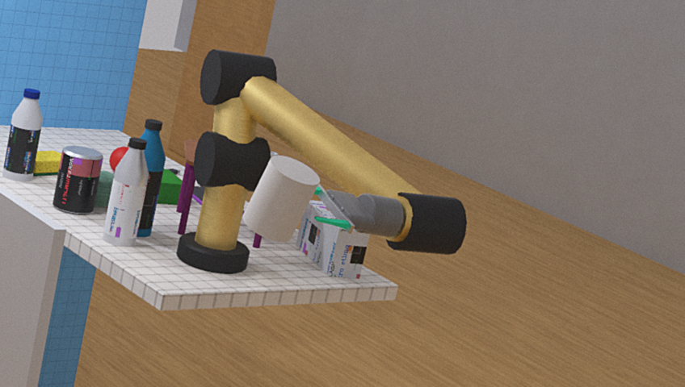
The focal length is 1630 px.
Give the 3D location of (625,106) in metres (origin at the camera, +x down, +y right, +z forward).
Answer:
(-0.336, 1.095, 6.314)

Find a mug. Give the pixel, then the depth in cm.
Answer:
[280,198], 243.8 cm

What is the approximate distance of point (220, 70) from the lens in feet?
8.92

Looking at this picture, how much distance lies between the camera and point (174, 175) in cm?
316.6

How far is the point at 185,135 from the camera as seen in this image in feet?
20.22

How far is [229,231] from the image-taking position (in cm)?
277.3

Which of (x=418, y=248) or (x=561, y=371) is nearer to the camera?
(x=418, y=248)

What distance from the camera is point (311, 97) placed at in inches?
301.58

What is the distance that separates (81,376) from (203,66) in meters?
1.30

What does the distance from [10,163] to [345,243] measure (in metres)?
0.66

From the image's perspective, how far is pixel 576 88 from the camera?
6.49 metres

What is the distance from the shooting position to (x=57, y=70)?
136.66 inches

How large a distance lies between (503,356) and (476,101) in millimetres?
2359

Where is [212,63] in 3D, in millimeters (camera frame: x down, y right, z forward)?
(-220, -219, 2755)

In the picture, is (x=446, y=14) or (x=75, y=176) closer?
(x=75, y=176)

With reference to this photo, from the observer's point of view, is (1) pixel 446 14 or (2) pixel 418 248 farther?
(1) pixel 446 14

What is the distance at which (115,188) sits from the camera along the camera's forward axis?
109.14 inches

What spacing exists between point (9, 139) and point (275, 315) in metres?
1.69
